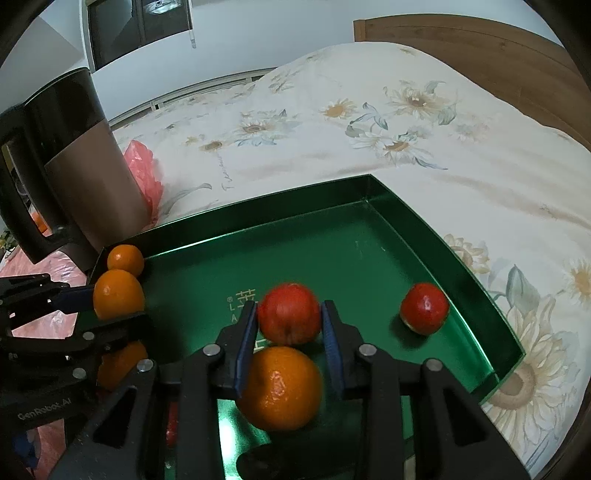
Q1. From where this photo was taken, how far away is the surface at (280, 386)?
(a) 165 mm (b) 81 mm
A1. (b)

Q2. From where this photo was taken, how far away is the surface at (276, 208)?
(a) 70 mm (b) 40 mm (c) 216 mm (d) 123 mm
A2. (c)

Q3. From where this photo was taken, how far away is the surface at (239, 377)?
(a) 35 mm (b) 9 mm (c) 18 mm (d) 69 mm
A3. (d)

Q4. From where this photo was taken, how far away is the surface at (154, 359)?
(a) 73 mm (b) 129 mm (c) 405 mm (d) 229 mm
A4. (b)

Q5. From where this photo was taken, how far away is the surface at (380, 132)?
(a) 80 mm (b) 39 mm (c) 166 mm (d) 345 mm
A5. (d)

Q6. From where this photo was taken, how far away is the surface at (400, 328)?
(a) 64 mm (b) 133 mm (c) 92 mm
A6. (b)

